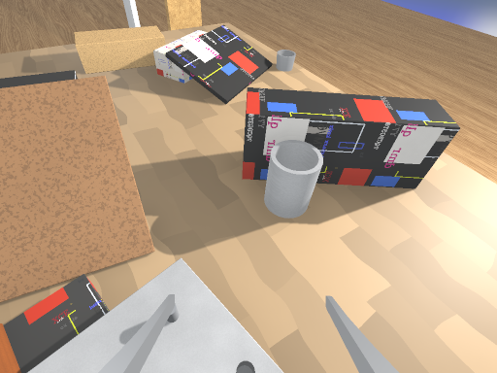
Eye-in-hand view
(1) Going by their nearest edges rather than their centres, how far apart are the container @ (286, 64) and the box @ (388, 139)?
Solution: 0.25 metres.
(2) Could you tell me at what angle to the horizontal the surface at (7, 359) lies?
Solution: 73 deg.
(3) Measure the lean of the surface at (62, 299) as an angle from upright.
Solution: 90 deg.
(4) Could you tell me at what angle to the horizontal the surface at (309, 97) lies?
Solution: 0 deg.
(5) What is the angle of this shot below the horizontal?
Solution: 47 deg.
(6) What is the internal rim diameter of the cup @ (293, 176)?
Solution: 0.04 metres.
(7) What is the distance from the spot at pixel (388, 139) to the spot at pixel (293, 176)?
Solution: 0.12 metres.
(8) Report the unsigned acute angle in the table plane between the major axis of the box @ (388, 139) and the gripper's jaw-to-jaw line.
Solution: 1 deg.
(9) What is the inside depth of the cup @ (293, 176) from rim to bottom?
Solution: 0.06 metres.
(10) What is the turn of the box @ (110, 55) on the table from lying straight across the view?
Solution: 25 deg.
